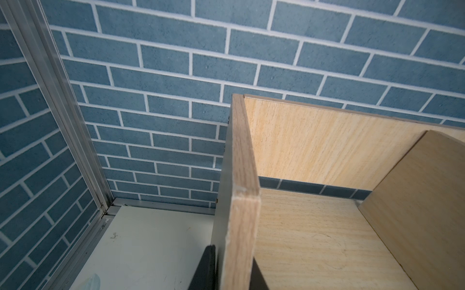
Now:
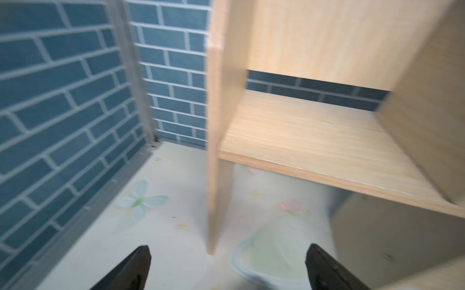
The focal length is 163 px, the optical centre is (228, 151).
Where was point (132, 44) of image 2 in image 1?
[71, 104]
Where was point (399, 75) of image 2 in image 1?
[379, 180]
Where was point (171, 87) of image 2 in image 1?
[128, 147]
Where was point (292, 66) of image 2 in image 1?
[280, 170]
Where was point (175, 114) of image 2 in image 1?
[135, 174]
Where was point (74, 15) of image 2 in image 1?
out of view
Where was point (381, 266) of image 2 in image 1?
out of view
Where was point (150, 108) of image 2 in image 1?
[100, 168]
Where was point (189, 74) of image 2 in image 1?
[152, 134]
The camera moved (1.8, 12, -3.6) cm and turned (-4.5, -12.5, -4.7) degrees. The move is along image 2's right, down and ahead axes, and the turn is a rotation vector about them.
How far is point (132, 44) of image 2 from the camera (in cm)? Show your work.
Match in image 1: (71, 104)
Lens distortion: small, but non-square pixels can throw off triangulation
Depth by eye ≈ 43.2 cm
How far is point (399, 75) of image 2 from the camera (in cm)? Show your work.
Match in image 1: (379, 180)
Lens distortion: small
Without the rotation = (379, 180) rotated by (4.5, 12.5, 4.7) degrees = (456, 190)
Disparity in y = 190 - 75 = 115 px
Pixels from centre = 190 - 151 = 39 px
Depth = (focal length × move down - pixels from centre × move ahead) / disparity = (163 × 12 - 39 × (-3.6)) / 115 = (1956 - (-140.4)) / 115 = 2096.4 / 115 = 18.2 cm
